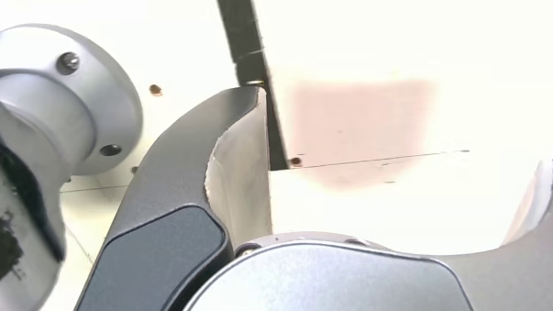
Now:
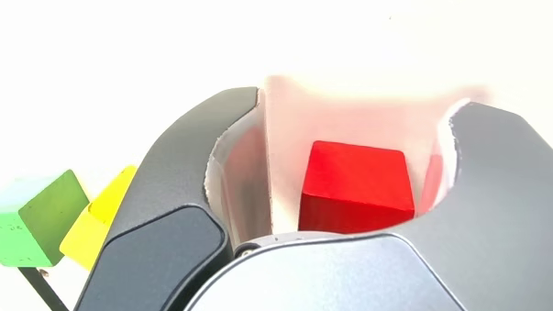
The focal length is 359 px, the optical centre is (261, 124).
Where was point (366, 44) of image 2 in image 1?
out of view
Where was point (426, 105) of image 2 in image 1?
out of view
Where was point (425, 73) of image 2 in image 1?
out of view
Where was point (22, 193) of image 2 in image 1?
out of view
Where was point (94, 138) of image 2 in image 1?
out of view
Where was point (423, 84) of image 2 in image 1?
out of view
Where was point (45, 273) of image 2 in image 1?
out of view
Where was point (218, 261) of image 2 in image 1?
on the gripper
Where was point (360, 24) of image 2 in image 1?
out of view
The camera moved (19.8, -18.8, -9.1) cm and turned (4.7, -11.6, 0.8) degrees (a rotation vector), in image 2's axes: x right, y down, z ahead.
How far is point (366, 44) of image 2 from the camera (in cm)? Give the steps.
In image 1: out of view, so can't triangulate
Estimated depth ≈ 14.1 cm
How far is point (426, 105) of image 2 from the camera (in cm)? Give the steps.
In image 1: out of view, so can't triangulate
Estimated depth ≈ 14.7 cm
